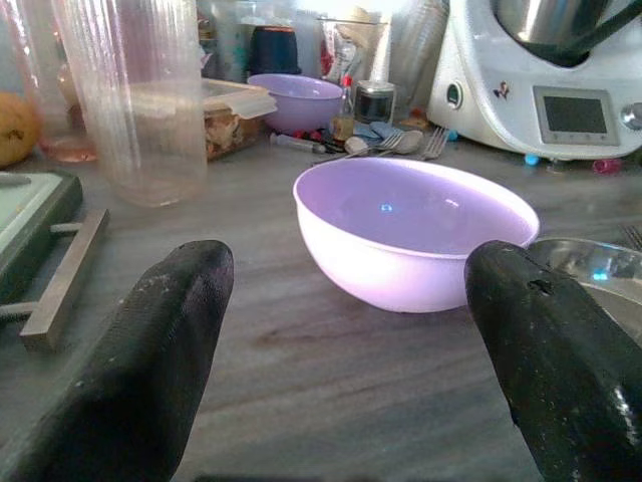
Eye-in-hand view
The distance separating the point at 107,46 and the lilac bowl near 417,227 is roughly 23.7cm.
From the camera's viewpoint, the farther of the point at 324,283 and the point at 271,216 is the point at 271,216.
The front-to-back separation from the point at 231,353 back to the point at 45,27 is 15.9cm.
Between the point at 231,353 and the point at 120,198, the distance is 19.9cm.
